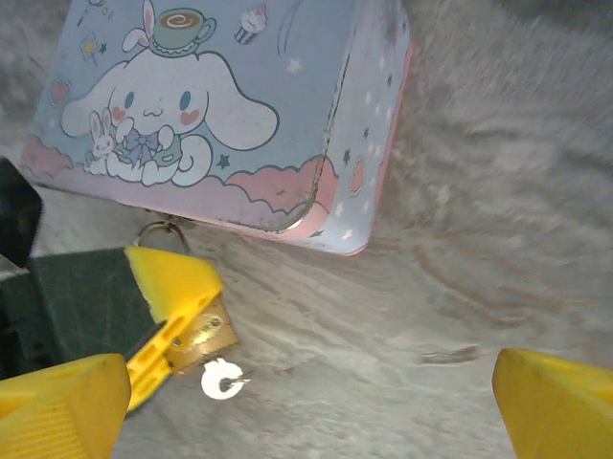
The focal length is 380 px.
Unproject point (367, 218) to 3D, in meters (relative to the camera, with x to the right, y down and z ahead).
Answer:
(0.027, -0.005, 0.173)

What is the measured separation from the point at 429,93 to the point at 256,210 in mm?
116

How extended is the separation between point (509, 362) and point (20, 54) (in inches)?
19.39

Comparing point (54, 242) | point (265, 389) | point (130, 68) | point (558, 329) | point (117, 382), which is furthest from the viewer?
point (54, 242)

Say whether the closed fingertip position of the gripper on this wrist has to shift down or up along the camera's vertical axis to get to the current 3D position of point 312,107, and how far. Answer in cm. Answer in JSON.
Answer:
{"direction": "up", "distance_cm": 7.6}

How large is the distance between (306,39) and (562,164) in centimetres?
11.7

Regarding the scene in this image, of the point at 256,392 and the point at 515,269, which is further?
the point at 256,392

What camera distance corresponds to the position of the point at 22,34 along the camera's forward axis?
15.08 inches

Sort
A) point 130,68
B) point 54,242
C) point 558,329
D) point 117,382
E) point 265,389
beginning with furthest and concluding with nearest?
point 54,242 > point 265,389 > point 130,68 > point 558,329 > point 117,382

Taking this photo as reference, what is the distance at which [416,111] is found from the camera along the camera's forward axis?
0.187 m

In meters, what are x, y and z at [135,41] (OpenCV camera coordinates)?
(-0.080, -0.087, 0.171)

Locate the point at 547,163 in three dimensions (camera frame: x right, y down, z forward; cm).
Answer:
(10.2, -2.8, 15.7)

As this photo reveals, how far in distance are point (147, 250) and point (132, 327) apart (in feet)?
0.106

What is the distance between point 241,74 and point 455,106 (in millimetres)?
103

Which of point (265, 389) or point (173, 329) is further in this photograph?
point (265, 389)

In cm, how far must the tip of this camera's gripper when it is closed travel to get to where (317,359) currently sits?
9.4

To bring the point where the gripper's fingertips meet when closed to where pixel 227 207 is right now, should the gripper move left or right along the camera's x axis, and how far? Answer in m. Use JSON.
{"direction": "left", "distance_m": 0.029}

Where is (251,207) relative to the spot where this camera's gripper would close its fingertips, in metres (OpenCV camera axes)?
(-0.020, -0.043, 0.034)

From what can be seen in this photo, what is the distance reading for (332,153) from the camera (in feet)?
0.407

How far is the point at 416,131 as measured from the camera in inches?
7.27

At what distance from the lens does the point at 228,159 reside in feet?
0.443

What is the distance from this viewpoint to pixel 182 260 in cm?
15.9

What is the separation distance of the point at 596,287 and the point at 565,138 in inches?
2.46

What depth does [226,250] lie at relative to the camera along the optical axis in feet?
0.719

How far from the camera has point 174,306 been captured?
0.456ft

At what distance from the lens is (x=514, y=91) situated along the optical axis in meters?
0.168

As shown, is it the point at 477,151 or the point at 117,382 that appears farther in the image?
the point at 477,151
